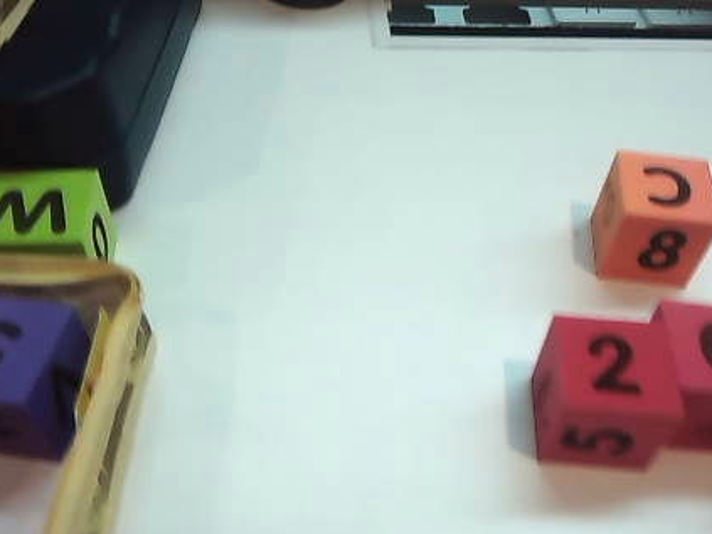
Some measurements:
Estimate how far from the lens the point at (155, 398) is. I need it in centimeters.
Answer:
Its depth is about 36.7 cm.
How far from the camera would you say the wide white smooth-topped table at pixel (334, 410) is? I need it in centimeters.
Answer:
That's 36.5 cm.
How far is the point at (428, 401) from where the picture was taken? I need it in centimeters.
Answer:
Close to 36.9 cm.
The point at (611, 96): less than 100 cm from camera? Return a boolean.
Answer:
true
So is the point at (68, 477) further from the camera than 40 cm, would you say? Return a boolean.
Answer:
false
